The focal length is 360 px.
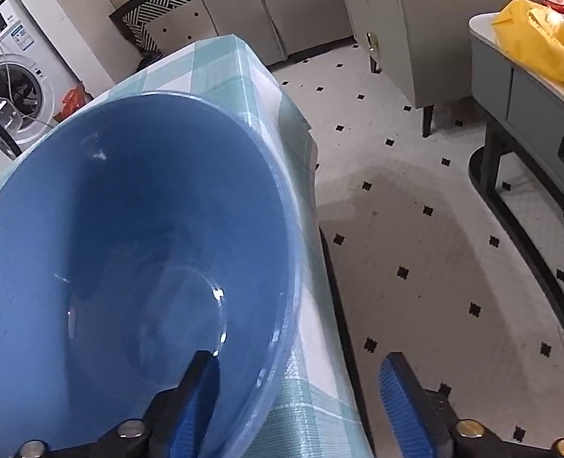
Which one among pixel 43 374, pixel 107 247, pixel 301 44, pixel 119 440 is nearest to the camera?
pixel 119 440

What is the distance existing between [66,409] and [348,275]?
1.890ft

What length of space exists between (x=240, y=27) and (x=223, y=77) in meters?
0.887

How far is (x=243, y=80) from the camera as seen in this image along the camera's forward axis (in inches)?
13.09

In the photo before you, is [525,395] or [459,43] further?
[459,43]

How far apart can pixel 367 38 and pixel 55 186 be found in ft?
2.899

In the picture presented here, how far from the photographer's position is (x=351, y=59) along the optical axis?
1117 millimetres

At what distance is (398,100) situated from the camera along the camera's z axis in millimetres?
916

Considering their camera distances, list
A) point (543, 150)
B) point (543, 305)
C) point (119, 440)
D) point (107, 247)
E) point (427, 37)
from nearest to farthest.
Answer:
point (119, 440) → point (107, 247) → point (543, 150) → point (543, 305) → point (427, 37)

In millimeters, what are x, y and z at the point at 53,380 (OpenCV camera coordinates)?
(-117, 72, 142)

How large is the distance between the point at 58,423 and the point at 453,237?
673 millimetres

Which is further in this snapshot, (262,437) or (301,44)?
(301,44)

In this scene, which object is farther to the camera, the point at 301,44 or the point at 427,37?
the point at 301,44

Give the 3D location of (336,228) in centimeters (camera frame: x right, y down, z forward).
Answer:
(11.2, -0.1, 73.4)

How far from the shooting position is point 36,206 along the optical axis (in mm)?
154

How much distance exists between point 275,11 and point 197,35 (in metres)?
0.876

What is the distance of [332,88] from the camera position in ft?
3.406

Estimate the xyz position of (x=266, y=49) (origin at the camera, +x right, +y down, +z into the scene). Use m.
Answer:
(-0.059, -0.631, 1.146)

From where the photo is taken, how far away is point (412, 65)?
61.8cm

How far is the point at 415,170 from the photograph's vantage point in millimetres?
755

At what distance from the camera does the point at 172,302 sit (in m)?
0.181

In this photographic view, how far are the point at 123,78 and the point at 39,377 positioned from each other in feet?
5.350

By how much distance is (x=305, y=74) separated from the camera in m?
1.138
